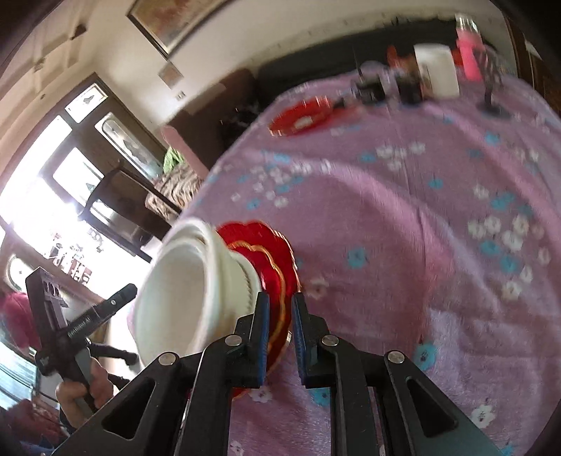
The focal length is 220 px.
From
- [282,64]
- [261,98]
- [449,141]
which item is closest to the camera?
[449,141]

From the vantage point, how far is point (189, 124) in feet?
3.90

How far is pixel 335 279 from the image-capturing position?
205mm

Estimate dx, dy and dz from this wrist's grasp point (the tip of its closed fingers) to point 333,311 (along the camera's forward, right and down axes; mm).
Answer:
(59, 51, 27)

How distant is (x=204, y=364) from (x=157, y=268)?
0.16 meters

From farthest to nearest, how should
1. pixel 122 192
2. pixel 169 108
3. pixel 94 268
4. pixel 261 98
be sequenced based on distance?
pixel 94 268, pixel 169 108, pixel 261 98, pixel 122 192

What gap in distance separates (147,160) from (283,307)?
3.50m

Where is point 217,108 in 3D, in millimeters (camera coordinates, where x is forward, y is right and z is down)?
(1307, -433, -969)

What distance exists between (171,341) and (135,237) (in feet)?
10.25

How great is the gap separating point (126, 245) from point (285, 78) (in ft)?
5.08

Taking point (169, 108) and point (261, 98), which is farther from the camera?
point (169, 108)

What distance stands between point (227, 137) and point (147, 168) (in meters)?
2.15

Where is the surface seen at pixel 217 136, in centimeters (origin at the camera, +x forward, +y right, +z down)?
(136.8, -42.6, -75.2)

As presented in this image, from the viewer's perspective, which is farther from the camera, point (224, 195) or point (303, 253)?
point (224, 195)

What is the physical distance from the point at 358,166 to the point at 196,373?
0.30 meters

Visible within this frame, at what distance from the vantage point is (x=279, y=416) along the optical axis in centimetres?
14.4

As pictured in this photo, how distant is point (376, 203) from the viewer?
22.7cm

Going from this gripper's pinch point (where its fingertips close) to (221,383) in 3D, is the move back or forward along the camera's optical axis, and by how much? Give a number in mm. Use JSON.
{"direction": "back", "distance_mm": 73}

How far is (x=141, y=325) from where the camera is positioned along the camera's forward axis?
16.7cm

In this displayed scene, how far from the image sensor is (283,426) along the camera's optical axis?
13.6 centimetres

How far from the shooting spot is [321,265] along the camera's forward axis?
0.22 metres

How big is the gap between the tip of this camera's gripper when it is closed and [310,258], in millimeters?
113

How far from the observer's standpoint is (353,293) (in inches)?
7.38

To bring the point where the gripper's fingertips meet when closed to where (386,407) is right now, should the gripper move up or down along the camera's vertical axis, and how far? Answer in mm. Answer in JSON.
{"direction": "down", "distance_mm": 18}

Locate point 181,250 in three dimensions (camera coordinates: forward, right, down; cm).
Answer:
(18.6, -8.9, 0.7)

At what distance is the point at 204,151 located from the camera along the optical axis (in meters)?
1.35
